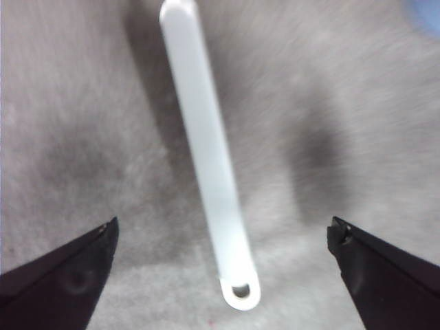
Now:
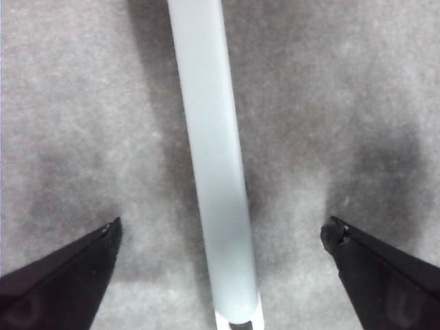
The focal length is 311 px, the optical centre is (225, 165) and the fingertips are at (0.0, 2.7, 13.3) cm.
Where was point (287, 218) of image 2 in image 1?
[267, 205]
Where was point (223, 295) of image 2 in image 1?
[225, 264]
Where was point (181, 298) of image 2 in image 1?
[193, 273]
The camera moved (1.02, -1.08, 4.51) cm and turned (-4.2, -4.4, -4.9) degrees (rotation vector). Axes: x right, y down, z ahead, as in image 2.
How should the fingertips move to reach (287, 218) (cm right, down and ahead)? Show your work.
In image 1: (267, 205)
Lens distortion: small
Corrected for the turn = (267, 205) rotated by (4.2, 4.4, 4.9) degrees = (289, 187)
Shift in y = 187 - 218 = -31 px
Pixels from centre = 187 - 165 = 22 px
Depth = (focal length * move down - pixels from centre * move ahead) / shift = (311 * (-1.08) - 22 * 4.51) / (-31) = (-335.88 - 99.22) / (-31) = -435.1 / (-31) = 14.0 cm
Right of the camera = (x - centre x) * depth / focal length = (287 - 225) * 14.0 / 311 = 2.8 cm
Down from the camera = (y - centre y) * depth / focal length = (218 - 165) * 14.0 / 311 = 2.4 cm
From the fingertips = (right, down, depth) - fingertips = (2.8, 2.4, 14.0) - (0.0, 2.7, 13.3) = (2.8, -0.3, 0.7) cm
Is that point where the fingertips would close? maybe
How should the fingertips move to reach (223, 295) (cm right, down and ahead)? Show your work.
In image 1: (225, 264)
Lens distortion: small
Corrected for the turn = (225, 264) rotated by (4.2, 4.4, 4.9) degrees = (241, 240)
Shift in y = 240 - 295 = -55 px
Pixels from centre = 240 - 165 = 75 px
Depth = (focal length * move down - pixels from centre * move ahead) / shift = (311 * (-1.08) - 75 * 4.51) / (-55) = (-335.88 - 338.25) / (-55) = -674.13 / (-55) = 12.3 cm
Right of the camera = (x - centre x) * depth / focal length = (223 - 225) * 12.3 / 311 = -0.1 cm
Down from the camera = (y - centre y) * depth / focal length = (295 - 165) * 12.3 / 311 = 5.1 cm
From the fingertips = (right, down, depth) - fingertips = (-0.1, 5.1, 12.3) - (0.0, 2.7, 13.3) = (-0.1, 2.4, -1.0) cm
Is that point where the fingertips would close? no
